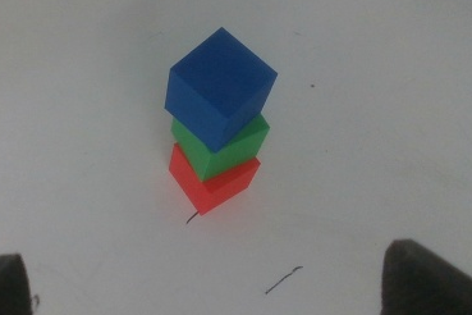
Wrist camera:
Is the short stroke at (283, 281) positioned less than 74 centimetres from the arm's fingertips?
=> Yes.
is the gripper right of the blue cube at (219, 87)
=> No.
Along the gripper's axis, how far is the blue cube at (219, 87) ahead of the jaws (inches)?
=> 9.7 inches.
